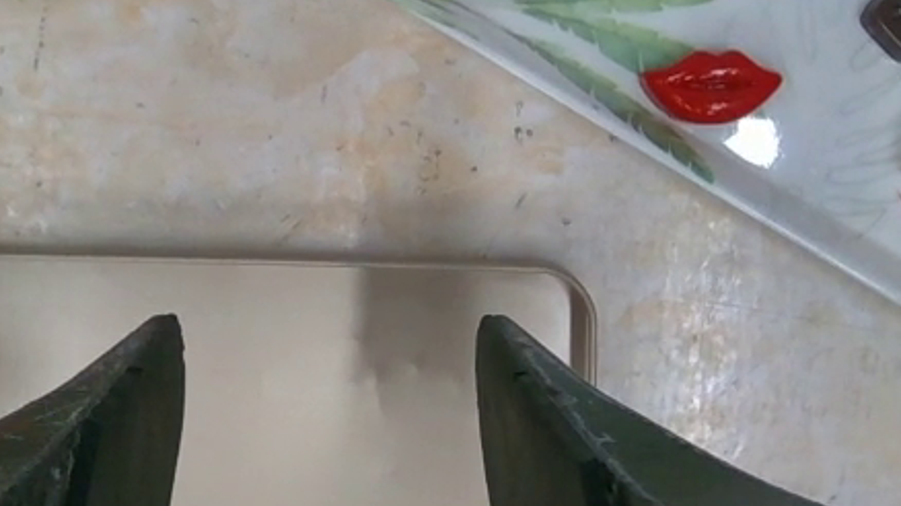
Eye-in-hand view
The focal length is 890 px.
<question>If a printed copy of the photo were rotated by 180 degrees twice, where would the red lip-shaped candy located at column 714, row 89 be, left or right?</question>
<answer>right</answer>
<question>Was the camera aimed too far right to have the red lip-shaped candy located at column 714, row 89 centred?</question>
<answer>no</answer>
